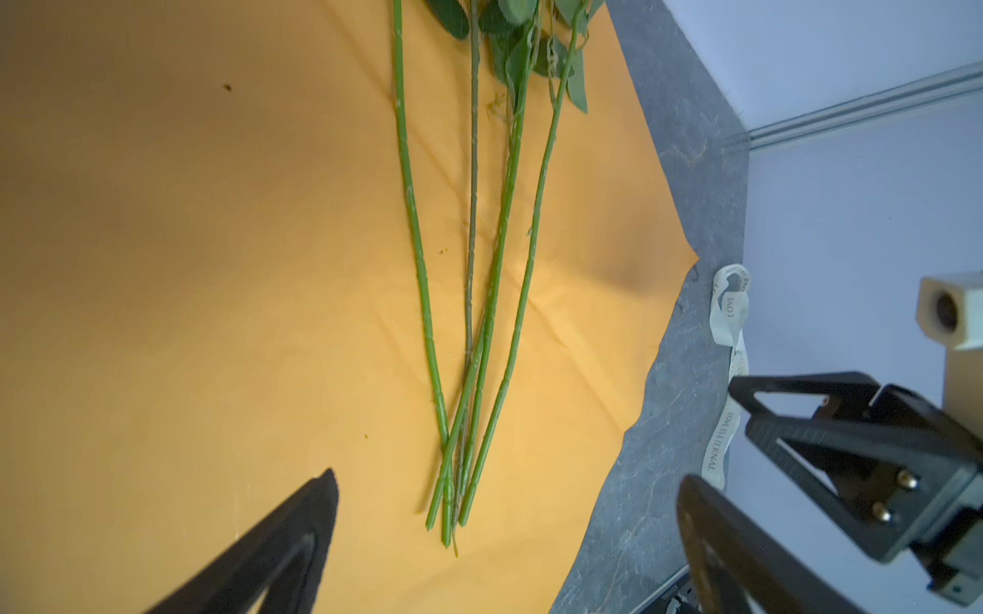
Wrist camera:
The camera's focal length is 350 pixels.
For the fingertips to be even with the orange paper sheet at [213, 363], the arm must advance seventy-two millimetres.
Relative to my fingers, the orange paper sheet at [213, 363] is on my left.
